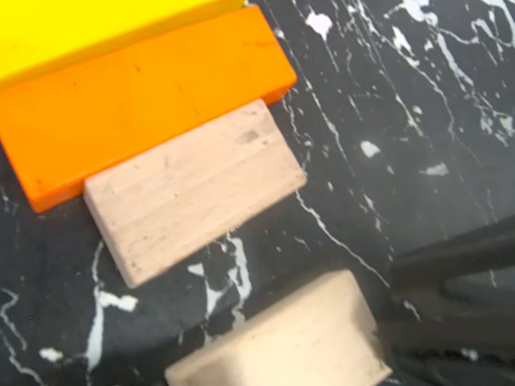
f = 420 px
- Jaw opening for the short plain-wood block near x=197, y=185 in centimetres? Reply in plain English.
- It measures about 2.9 cm.
- What is the real-world size of the short plain-wood block near x=197, y=185 at its longest in centimetres? Reply in plain English.
- 6.0 cm.
- How far is the short plain-wood block near x=197, y=185 from me, looking through this camera in centimetres? Reply in plain English.
- 11.8 cm, roughly.
